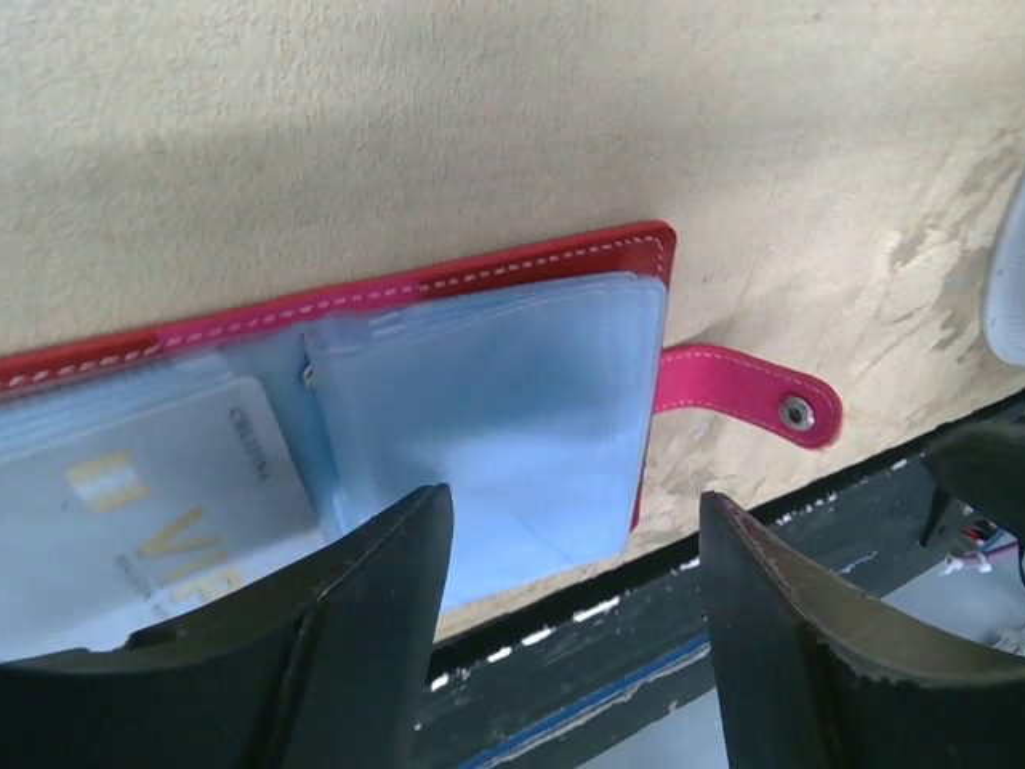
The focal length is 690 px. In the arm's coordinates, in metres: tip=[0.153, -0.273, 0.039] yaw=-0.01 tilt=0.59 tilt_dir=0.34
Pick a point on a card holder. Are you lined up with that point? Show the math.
Card holder: pixel (473, 375)
Spot straight below the gripper: (538, 460)
Gap right in the image ≈ -0.012 m
Gap up in the image ≈ 0.026 m
Image right, in the arm's axes = (cos(yaw), sin(yaw)) = (cos(-0.01), sin(-0.01)) = (1.000, -0.010)
Image up, in the arm's axes = (-sin(yaw), cos(yaw)) = (0.010, 1.000)
Move = gap right × image right + gap up × image up = -0.012 × (1.000, -0.010) + 0.026 × (0.010, 1.000) = (-0.012, 0.026) m
Goal = tip + move = (0.153, -0.273) + (-0.012, 0.026) = (0.141, -0.247) m
Distance to move = √((-0.012)² + 0.026²) = 0.029 m
Lined up (within 0.02 m)? 0.029 ≥ 0.02, so no
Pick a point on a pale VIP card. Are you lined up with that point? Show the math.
Pale VIP card: pixel (106, 529)
Spot straight below the gripper: (538, 460)
Gap right in the image ≈ -0.080 m
Gap up in the image ≈ 0.017 m (as if seen from straight overhead; perspective puts the point's pixel below the landing spot)
Image right, in the arm's axes = (cos(yaw), sin(yaw)) = (cos(-0.01), sin(-0.01)) = (1.000, -0.010)
Image up, in the arm's axes = (-sin(yaw), cos(yaw)) = (0.010, 1.000)
Move = gap right × image right + gap up × image up = -0.080 × (1.000, -0.010) + 0.017 × (0.010, 1.000) = (-0.080, 0.018) m
Goal = tip + move = (0.153, -0.273) + (-0.080, 0.018) = (0.073, -0.255) m
Distance to move = √((-0.080)² + 0.018²) = 0.082 m
Lined up (within 0.02 m)? 0.082 ≥ 0.02, so no
